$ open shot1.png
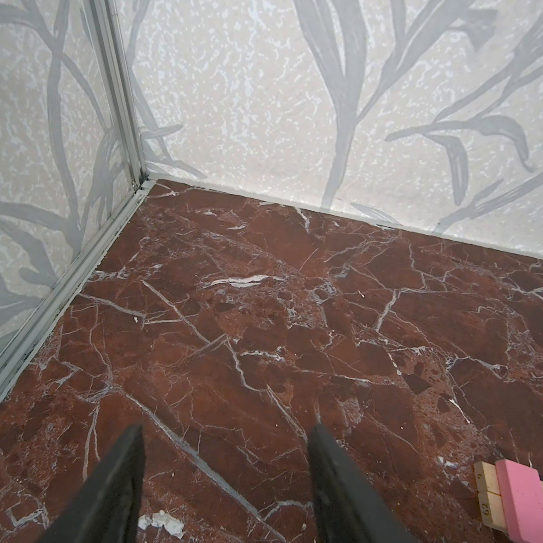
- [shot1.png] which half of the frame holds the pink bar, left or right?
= right
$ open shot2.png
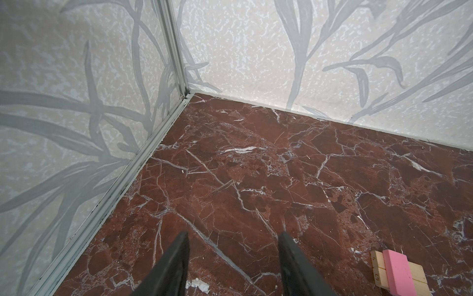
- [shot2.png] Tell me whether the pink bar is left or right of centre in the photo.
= right
